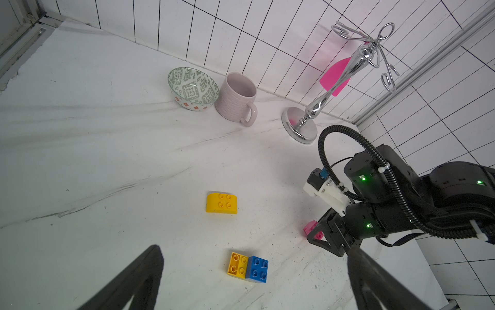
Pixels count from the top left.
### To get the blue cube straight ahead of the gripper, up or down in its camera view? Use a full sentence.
To point right at the blue cube, the image-frame shift for the gripper is down.

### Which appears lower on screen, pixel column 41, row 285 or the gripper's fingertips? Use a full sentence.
Pixel column 41, row 285 is lower in the image.

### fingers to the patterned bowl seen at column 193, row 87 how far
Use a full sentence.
The gap between the jaw tips and the patterned bowl is about 43.9 centimeters.

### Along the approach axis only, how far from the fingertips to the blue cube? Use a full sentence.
Along where the gripper points, the separation between its tips and the blue cube is 12.1 centimeters.

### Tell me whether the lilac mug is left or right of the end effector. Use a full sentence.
To reach the lilac mug, the hand has to go left.

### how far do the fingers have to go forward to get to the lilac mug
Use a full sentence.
The remaining forward travel before the fingers are even with the lilac mug is 39.0 centimeters.

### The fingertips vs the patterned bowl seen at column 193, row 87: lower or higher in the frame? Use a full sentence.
In the frame, the fingertips appear lower than the patterned bowl seen at column 193, row 87.

